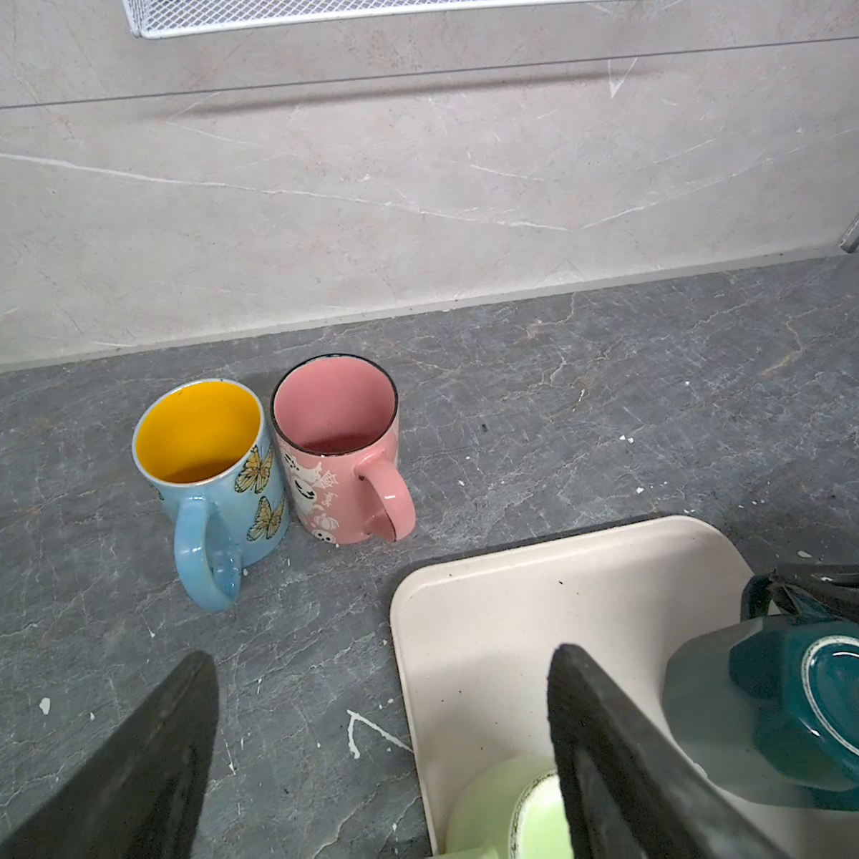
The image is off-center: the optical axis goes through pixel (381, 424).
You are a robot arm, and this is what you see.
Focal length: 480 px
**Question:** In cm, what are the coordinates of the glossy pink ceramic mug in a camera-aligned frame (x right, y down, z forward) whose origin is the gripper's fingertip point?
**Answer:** (-3.9, -4.9, 28.5)

